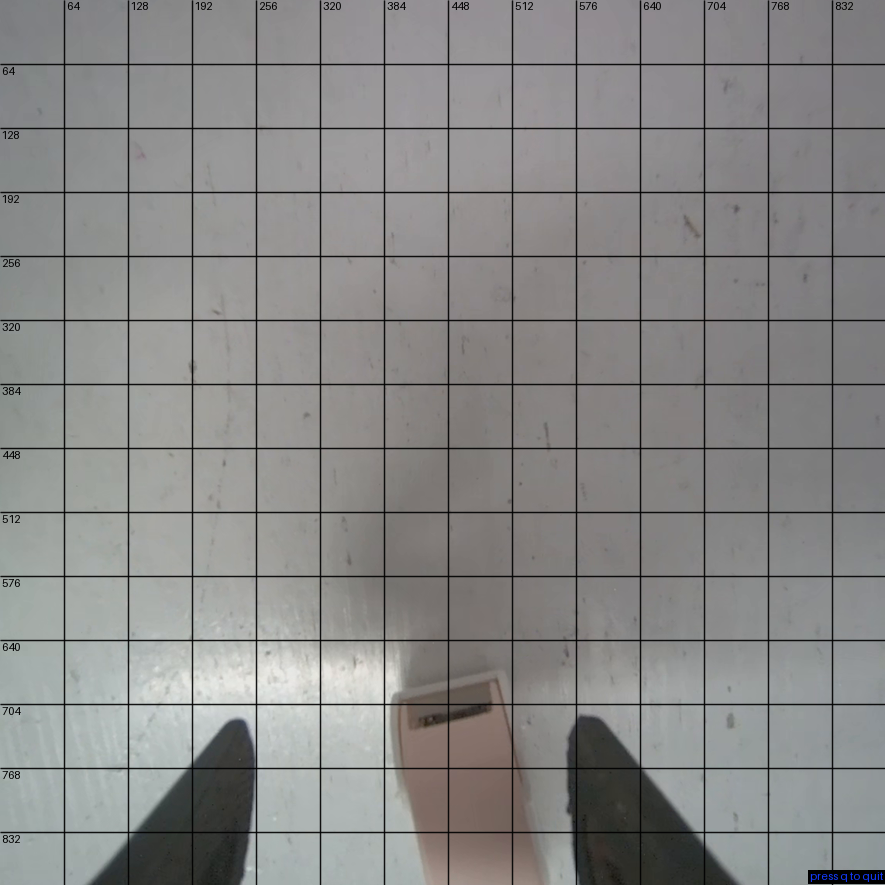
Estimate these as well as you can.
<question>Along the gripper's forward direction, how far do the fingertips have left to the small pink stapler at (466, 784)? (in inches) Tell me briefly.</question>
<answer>Roughly 0.3 inches ahead of the tips.</answer>
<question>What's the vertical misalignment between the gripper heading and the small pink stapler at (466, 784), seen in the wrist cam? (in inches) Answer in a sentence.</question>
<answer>I'd say 0.9 inches down.</answer>
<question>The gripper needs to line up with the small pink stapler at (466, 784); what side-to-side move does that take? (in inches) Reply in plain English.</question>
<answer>Roughly 0.5 inches to the right for the small pink stapler at (466, 784).</answer>
